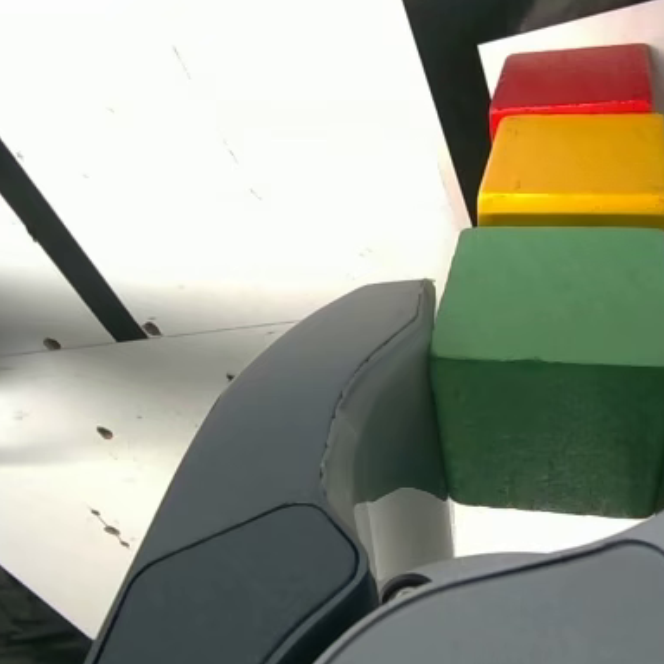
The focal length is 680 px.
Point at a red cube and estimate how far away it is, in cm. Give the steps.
Position in the image: (593, 80)
Endpoints: (494, 97), (649, 71)
Size in the image = √((649 - 494)² + (97 - 71)²) = 157 px
Real size ≈ 4.1 cm
Distance from the camera = focal length · real size / size in the image = 680 · 4.1 / 157 = 17.8 cm
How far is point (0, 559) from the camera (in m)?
0.544
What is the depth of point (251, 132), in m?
0.235
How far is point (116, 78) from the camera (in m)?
0.231
